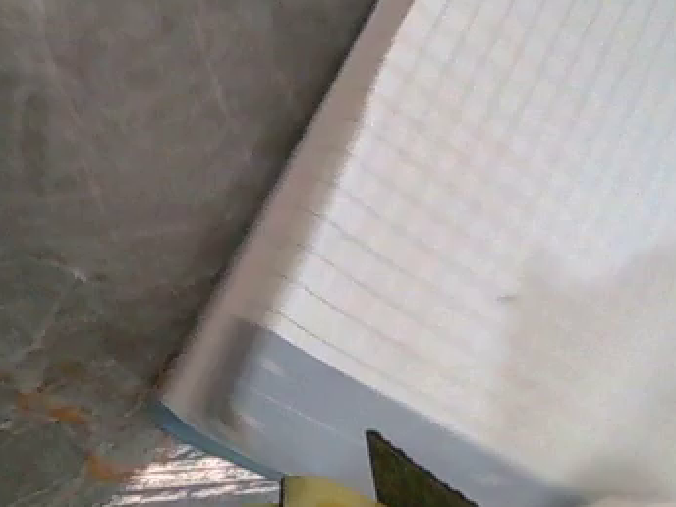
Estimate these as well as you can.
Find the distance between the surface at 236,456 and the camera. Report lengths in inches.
4.9 in from the camera.

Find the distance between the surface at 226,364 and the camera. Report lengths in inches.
4.8 in from the camera.

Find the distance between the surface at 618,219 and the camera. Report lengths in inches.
6.2 in from the camera.

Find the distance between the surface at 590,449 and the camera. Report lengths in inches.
6.4 in from the camera.

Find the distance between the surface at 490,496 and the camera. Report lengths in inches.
5.9 in from the camera.

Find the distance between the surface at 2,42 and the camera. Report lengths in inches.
4.0 in from the camera.

